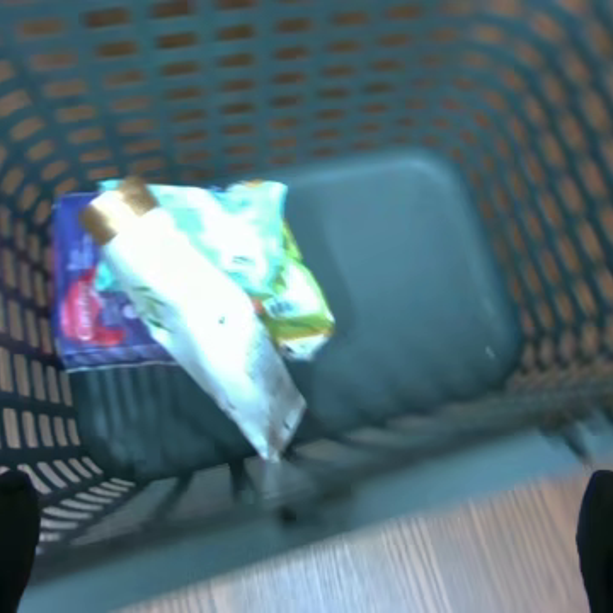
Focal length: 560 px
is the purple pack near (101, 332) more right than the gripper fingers No.
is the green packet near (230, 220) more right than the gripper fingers No.
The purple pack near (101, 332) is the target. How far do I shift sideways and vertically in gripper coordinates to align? The in-plane displacement from the gripper axis to the purple pack near (101, 332) amounts to 0.135 meters to the left and 0.110 meters down.
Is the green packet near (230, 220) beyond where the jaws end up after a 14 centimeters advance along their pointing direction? Yes.
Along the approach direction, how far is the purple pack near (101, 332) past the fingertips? About 0.261 meters, forward only.
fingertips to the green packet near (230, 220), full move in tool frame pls Move 0.047 meters to the left, 0.043 meters down and 0.301 meters forward.
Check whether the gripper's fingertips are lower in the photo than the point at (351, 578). No.
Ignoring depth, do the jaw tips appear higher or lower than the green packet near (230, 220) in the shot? In the shot, the jaw tips appear lower than the green packet near (230, 220).
